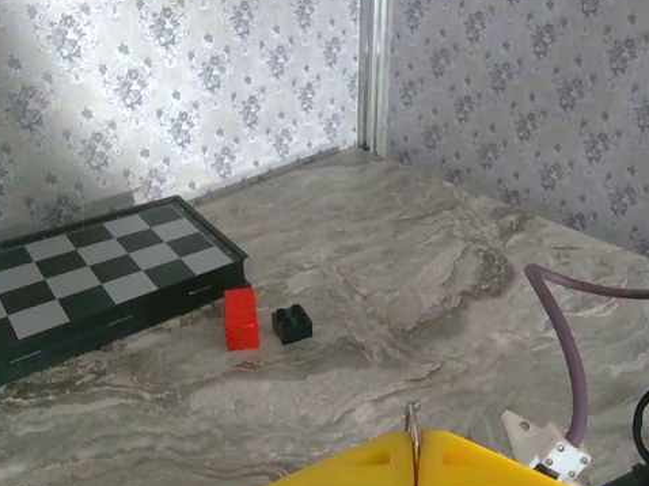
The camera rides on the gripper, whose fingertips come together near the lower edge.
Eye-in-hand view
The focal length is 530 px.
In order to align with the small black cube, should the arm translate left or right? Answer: The answer is left.
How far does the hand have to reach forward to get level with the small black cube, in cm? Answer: About 37.6 cm along the axis.
